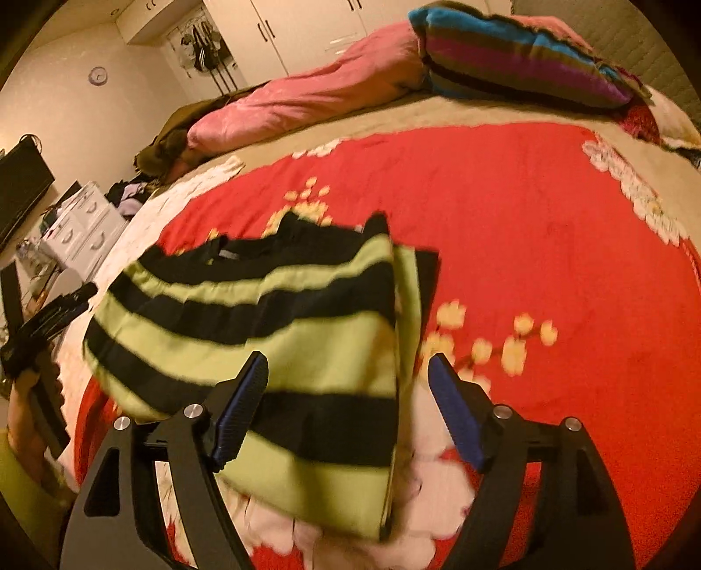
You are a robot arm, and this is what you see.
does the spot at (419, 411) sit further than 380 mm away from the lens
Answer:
No
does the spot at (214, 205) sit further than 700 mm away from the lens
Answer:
No
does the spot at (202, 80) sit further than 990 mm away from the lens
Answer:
Yes
